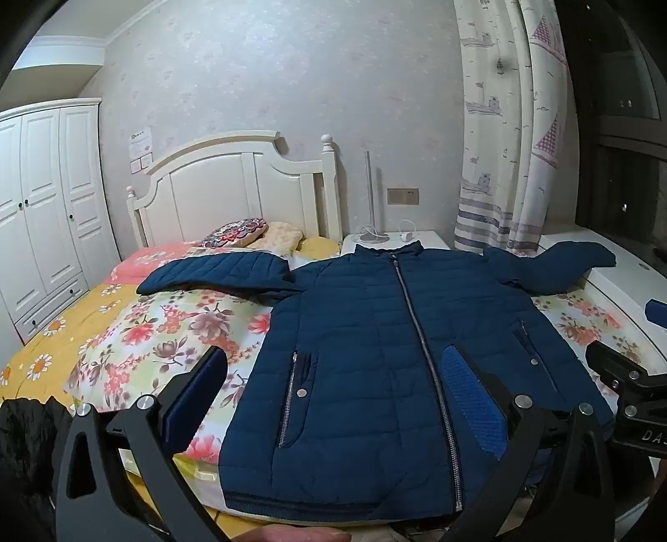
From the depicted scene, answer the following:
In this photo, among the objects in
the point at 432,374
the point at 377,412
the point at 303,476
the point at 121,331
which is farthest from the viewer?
the point at 121,331

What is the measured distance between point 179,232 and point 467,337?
5.872 feet

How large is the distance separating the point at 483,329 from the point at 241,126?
4.979 feet

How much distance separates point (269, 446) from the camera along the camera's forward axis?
0.237 metres

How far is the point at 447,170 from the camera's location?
1.248 metres

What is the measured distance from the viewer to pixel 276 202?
1396mm

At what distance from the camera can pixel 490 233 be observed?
3.288 feet

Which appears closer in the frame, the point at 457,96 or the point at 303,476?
the point at 303,476

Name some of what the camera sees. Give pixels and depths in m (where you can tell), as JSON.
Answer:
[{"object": "jacket", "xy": [375, 355], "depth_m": 0.365}, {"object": "white wardrobe", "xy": [46, 200]}, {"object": "white headboard", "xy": [234, 184], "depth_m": 1.366}, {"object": "zipper", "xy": [420, 333], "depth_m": 0.396}, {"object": "floral bedcover", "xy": [159, 329], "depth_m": 0.416}, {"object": "collar we see pillows", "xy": [242, 234], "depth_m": 1.146}]

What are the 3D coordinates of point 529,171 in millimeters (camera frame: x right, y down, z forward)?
(592, -317, 567)

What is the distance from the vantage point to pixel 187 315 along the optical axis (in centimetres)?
45.3

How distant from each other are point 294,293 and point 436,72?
1.383m

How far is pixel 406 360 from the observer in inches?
13.61

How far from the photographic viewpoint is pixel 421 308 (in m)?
0.457

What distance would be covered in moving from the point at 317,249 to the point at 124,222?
1741mm

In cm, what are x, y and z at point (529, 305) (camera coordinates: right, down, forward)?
(39.2, 6.1, 40.7)

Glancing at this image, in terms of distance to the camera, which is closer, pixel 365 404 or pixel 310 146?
pixel 365 404

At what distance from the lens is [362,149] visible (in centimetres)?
125.7
